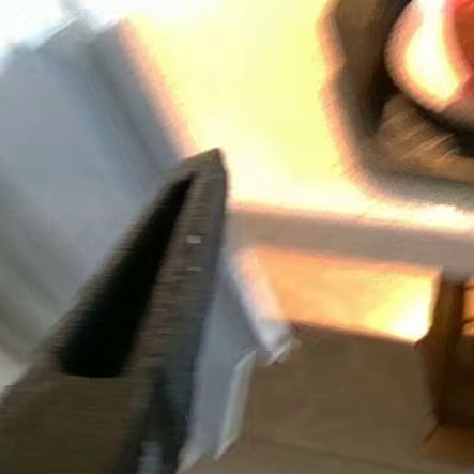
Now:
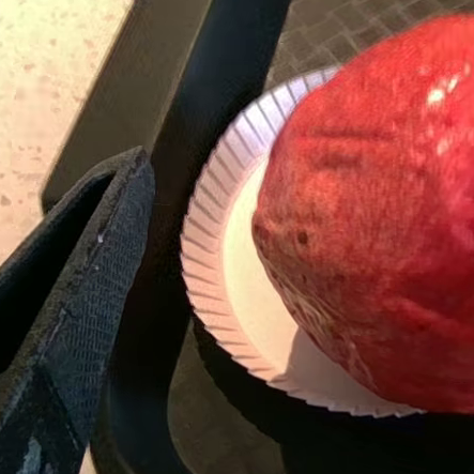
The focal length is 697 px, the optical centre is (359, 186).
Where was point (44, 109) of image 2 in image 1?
[300, 2]
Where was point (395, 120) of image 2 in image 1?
out of view
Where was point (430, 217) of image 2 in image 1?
out of view
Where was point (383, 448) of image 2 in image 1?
out of view
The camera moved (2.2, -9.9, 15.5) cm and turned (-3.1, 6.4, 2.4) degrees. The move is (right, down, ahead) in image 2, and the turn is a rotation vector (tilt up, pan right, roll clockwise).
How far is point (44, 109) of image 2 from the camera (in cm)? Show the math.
Same point in image 1: (300, 2)
Lens distortion: small
Corrected for the turn = (300, 2) rotated by (3.1, -6.4, -2.4) degrees = (210, -38)
Disparity in x = 210 - 44 = 166 px
Pixels from centre = 210 - 359 = -149 px
Depth = (focal length · move right - pixels from centre · move ahead) / disparity = (697 · 2.2 - (-149) · 15.5) / 166 = (1533.4 - (-2309.5)) / 166 = 3842.9 / 166 = 23.2 cm
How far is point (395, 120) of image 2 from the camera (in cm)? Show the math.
Same point in image 1: out of view, so can't triangulate
Depth by eye ≈ 11.1 cm
